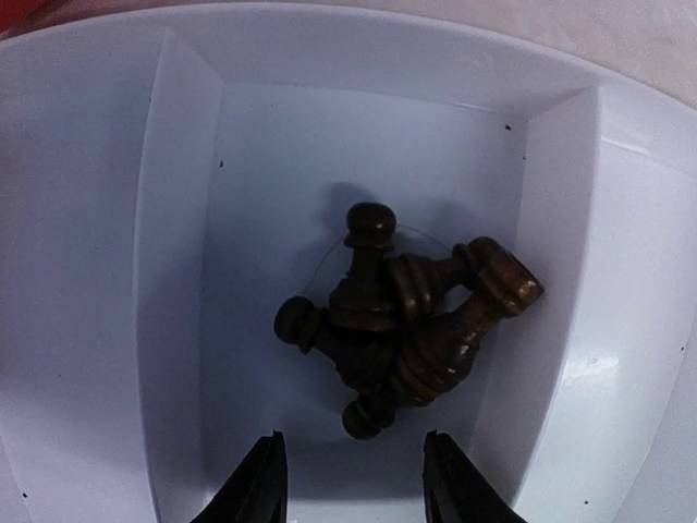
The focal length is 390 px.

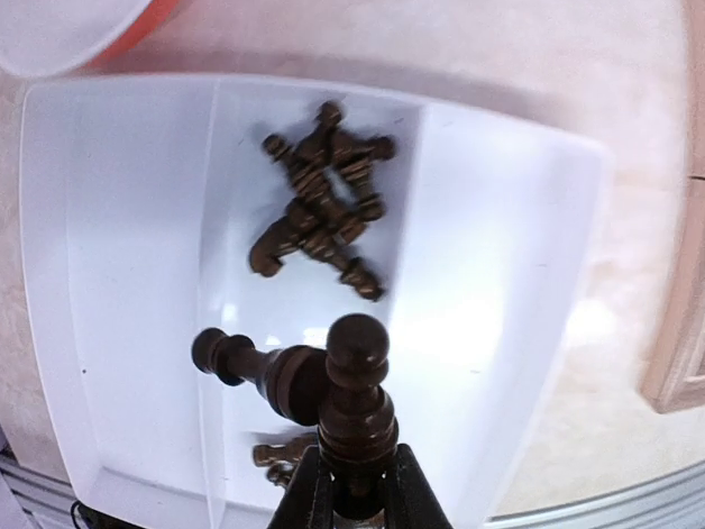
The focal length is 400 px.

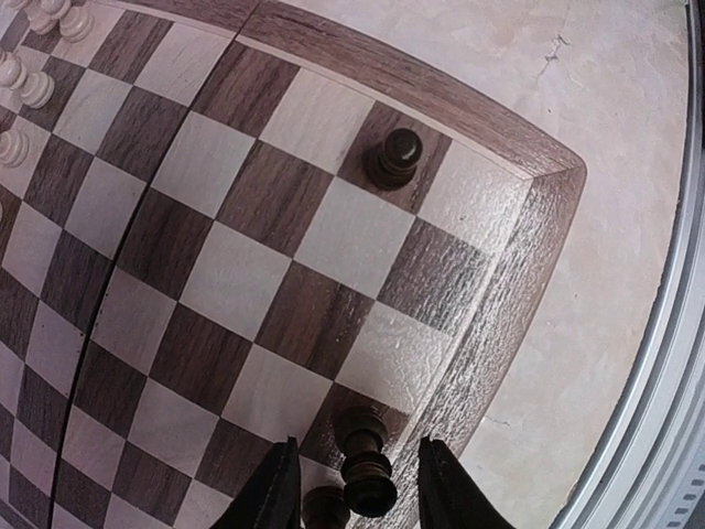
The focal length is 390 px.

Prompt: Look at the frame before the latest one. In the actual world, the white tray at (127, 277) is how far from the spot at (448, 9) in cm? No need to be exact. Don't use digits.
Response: Twenty-one centimetres.

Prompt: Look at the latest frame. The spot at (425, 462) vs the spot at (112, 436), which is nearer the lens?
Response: The spot at (425, 462).

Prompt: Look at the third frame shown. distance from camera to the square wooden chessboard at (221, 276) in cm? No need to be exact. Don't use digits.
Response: Twelve centimetres.

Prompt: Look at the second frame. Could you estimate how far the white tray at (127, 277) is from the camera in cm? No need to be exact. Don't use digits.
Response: Nineteen centimetres.

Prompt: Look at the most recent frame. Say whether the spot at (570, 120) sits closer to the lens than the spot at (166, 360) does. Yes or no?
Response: No.

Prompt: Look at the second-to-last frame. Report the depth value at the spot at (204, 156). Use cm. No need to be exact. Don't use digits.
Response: Seventeen centimetres.

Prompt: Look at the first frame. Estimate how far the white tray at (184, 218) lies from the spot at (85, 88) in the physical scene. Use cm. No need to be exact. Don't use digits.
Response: Six centimetres.

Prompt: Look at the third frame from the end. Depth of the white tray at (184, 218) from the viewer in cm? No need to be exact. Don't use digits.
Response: Eight centimetres.

